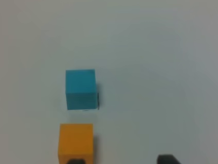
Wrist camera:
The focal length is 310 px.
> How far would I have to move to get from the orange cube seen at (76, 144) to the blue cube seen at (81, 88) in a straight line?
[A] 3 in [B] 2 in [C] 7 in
[A] 3 in
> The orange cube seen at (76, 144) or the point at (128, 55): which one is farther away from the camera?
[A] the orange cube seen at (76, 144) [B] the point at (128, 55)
[B] the point at (128, 55)
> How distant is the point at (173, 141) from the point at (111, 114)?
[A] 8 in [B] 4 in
[B] 4 in
